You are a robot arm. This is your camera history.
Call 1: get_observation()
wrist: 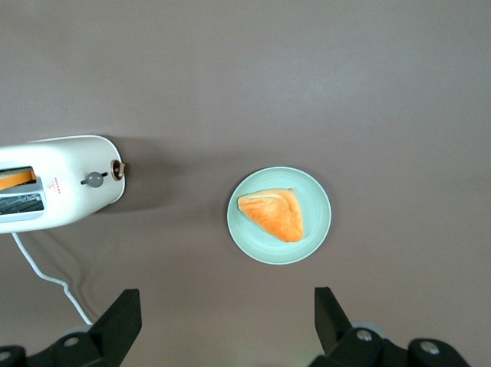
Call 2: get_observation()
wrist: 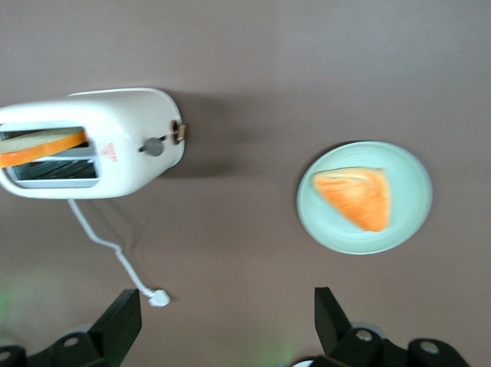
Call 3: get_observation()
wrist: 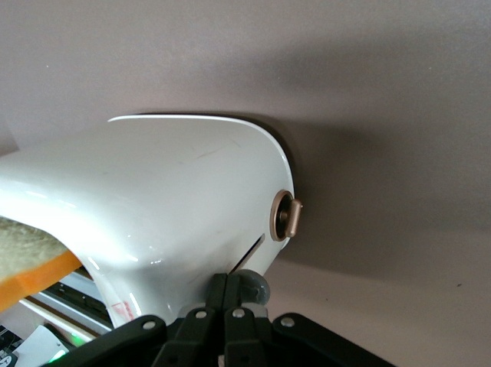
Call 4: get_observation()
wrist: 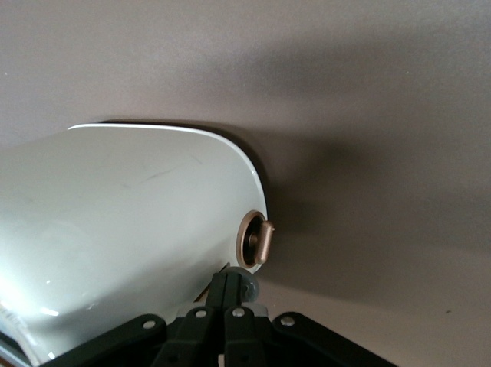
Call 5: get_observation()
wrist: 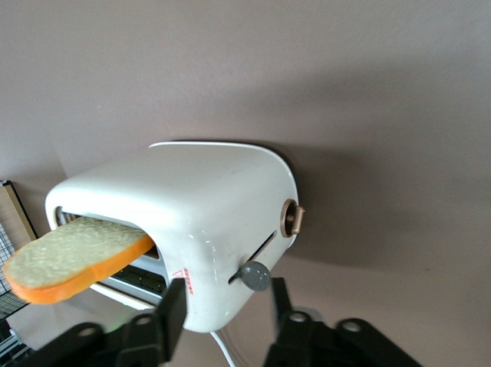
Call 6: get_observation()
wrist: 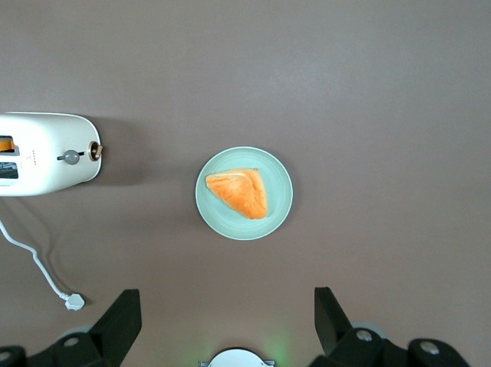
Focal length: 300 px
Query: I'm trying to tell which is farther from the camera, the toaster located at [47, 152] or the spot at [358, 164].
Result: the spot at [358, 164]
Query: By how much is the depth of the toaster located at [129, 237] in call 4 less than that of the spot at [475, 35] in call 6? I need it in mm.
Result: 417 mm
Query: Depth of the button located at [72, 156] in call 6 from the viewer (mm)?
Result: 481 mm
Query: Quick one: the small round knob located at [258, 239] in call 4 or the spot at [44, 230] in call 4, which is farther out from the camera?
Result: the small round knob located at [258, 239] in call 4
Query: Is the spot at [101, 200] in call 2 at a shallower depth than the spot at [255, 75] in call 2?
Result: no
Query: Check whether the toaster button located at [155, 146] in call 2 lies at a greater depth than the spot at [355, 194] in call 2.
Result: no
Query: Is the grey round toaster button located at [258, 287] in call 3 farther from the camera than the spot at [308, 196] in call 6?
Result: no
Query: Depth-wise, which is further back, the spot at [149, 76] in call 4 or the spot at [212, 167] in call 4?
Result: the spot at [149, 76] in call 4
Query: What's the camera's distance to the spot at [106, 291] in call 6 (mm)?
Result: 679 mm
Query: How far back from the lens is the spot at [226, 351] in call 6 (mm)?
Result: 696 mm
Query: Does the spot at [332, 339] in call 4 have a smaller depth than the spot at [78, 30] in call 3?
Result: yes
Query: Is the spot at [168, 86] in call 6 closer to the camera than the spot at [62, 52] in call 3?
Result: no
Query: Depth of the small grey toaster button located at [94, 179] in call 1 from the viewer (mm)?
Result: 438 mm
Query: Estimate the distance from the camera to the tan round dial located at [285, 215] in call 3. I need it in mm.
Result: 229 mm
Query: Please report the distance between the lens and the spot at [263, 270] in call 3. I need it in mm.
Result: 215 mm
